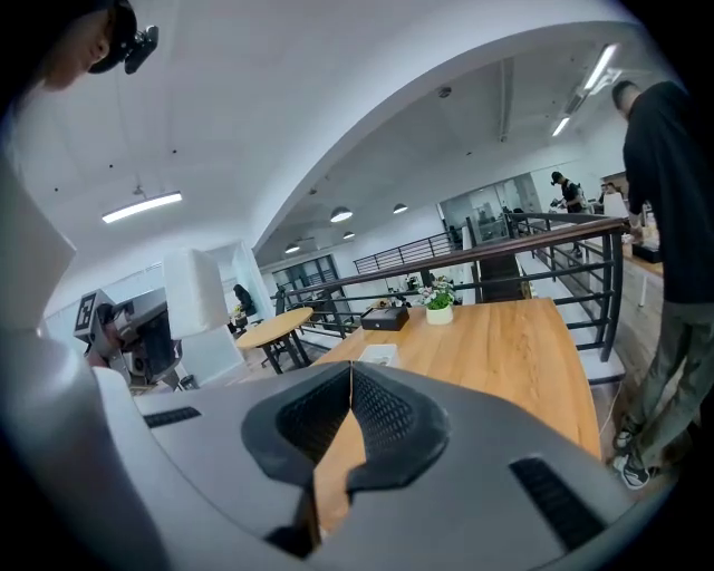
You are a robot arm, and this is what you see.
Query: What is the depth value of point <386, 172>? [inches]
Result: Around 183.4in.
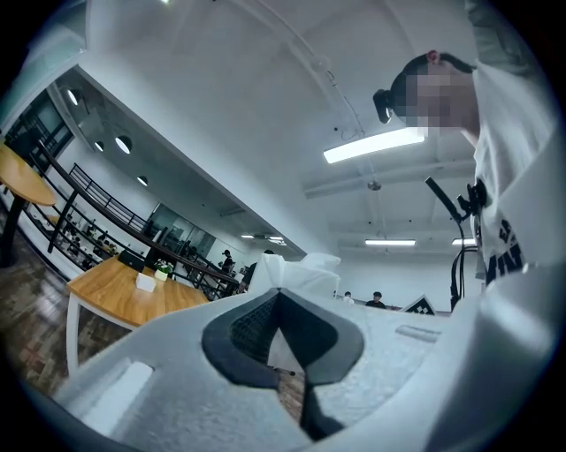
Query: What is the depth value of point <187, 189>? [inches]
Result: Around 224.8in.
